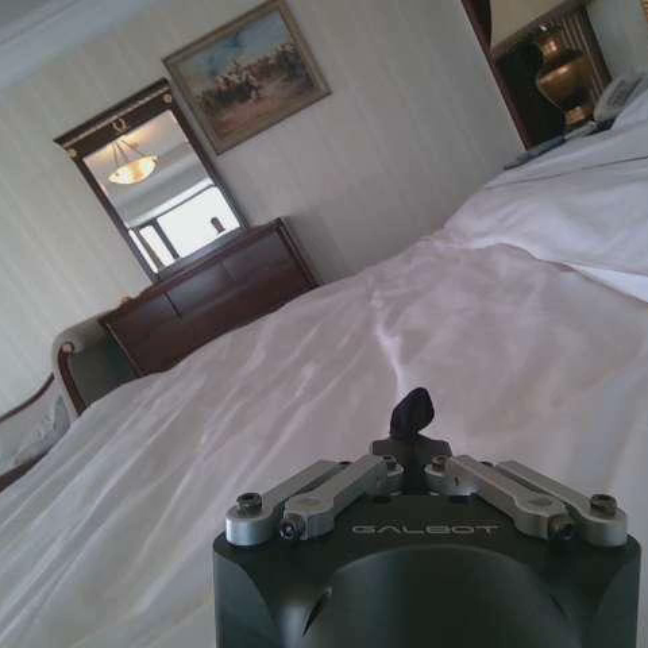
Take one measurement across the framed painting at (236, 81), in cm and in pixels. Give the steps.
Physical size ≈ 75.9 cm
Edge pixels: (191, 106), (305, 43)
Size in pixels = √((305 - 191)² + (106 - 43)²) = 130 px
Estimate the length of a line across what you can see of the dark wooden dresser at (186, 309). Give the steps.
Physical size ≈ 109.0 cm
Edge pixels: (122, 346), (296, 247)
Size in pixels = √((296 - 122)² + (346 - 247)²) = 200 px
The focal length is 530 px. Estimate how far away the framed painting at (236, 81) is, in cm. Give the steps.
Depth = focal length × physical size / size in pixels = 530 × 75.9 / 130 = 309.4 cm
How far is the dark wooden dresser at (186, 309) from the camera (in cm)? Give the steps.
Depth = focal length × physical size / size in pixels = 530 × 109.0 / 200 = 288.9 cm
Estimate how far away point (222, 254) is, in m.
2.83
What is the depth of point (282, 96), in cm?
309.1
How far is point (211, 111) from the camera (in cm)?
306.2
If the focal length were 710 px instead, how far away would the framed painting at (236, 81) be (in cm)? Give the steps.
Depth = focal length × physical size / size in pixels = 710 × 75.9 / 130 = 414.5 cm
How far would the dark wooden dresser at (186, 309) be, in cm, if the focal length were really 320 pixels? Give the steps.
Depth = focal length × physical size / size in pixels = 320 × 109.0 / 200 = 174.4 cm
